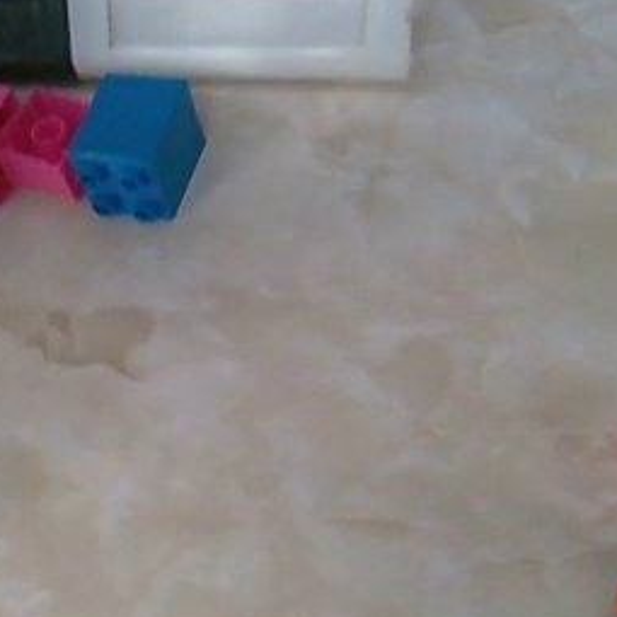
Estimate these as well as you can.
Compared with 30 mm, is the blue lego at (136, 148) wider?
Yes

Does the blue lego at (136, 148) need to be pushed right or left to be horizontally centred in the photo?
right

